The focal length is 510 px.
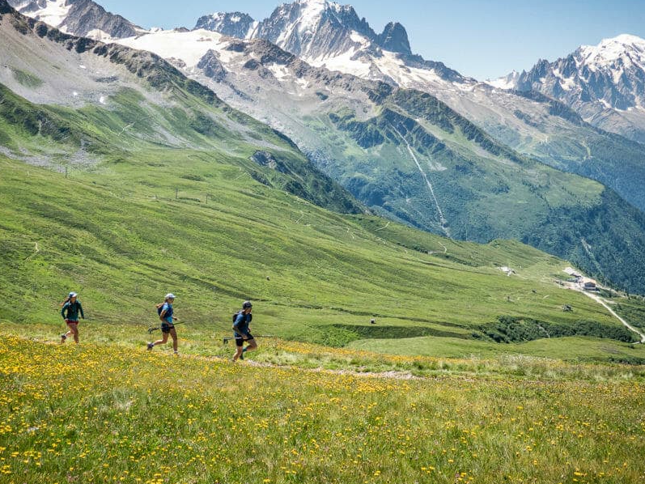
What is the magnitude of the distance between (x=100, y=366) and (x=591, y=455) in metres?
19.9

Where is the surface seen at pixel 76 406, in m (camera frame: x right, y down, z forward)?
(-8.64, 5.80, 17.41)

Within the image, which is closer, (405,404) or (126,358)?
(405,404)

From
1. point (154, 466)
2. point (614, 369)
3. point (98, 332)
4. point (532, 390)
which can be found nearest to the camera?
point (154, 466)

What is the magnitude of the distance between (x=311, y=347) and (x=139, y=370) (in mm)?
26093

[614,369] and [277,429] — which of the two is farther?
[614,369]

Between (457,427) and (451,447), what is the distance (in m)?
1.65

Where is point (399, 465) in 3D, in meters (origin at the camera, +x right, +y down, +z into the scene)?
(2.19, 6.47, 14.99)

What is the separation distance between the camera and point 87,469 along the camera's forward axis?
13775 mm

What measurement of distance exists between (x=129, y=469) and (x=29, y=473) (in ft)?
8.27

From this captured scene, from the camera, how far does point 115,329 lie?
164 ft

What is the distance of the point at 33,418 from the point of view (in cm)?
1617

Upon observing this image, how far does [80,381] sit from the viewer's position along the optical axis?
66.0 ft

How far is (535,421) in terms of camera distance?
1906 centimetres

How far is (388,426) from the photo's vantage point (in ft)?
58.6

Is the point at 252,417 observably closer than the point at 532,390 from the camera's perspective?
Yes

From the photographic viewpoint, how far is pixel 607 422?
759 inches

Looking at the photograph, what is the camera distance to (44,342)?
108 feet

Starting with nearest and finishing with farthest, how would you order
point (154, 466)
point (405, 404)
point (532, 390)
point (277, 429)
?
1. point (154, 466)
2. point (277, 429)
3. point (405, 404)
4. point (532, 390)

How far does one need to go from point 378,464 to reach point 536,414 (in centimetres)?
821

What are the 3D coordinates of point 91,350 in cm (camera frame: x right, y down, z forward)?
(-1288, 610, 2764)

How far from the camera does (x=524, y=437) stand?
17.4m

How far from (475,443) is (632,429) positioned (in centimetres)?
617
